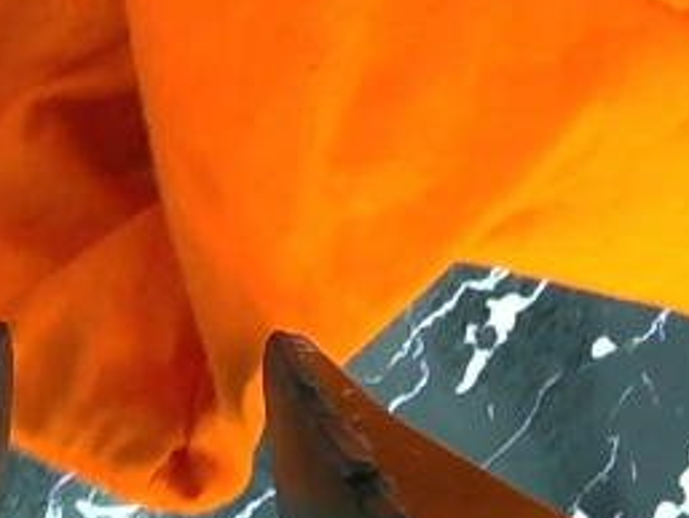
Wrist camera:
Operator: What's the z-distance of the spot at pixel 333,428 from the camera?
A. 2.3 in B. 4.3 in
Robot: B.
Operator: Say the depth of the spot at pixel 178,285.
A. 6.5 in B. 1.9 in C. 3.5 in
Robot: A.
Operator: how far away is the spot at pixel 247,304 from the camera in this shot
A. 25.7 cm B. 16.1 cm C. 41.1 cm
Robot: B.
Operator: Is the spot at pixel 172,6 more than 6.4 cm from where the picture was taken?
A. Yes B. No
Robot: A.
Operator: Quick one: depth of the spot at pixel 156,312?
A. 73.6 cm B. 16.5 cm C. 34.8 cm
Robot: B.
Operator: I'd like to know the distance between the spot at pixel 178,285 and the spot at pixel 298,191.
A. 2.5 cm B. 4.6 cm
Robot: A.
